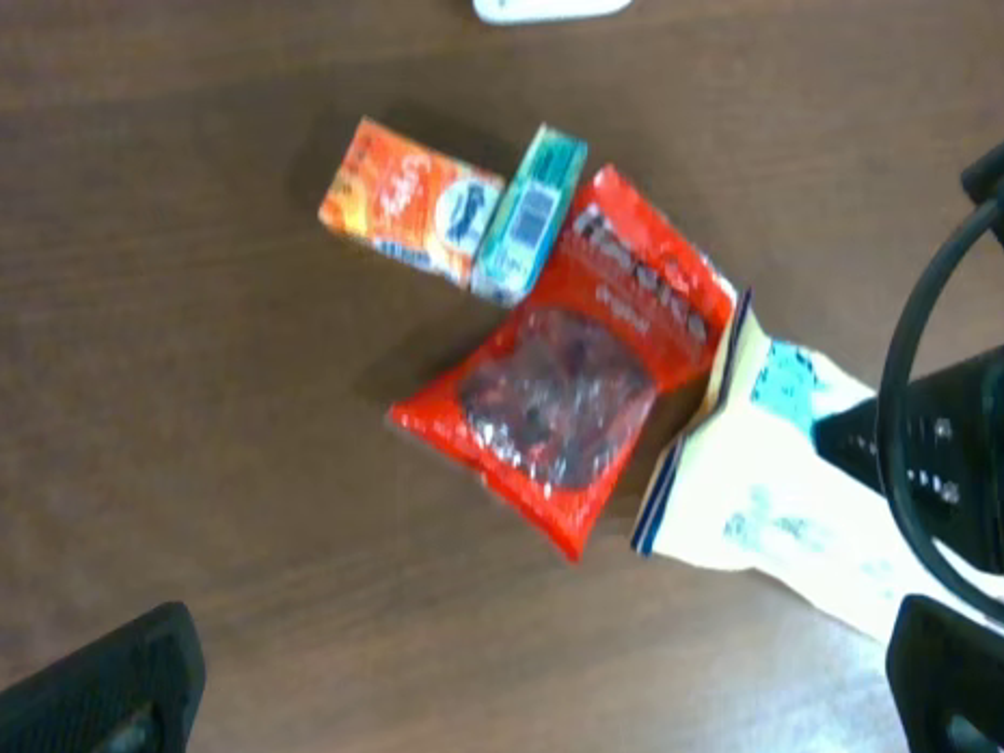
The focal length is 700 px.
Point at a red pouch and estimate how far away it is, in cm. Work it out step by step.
Position in the image: (532, 413)
Opposite edges: (486, 482), (676, 234)
Size in the image = √((676 - 486)² + (482 - 234)²) = 312 px
Actual size ≈ 15.0 cm
Depth = focal length · actual size / size in the image = 700 · 15.0 / 312 = 33.7 cm
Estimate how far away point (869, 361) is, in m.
0.394
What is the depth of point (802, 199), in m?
0.393
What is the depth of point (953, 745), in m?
0.083
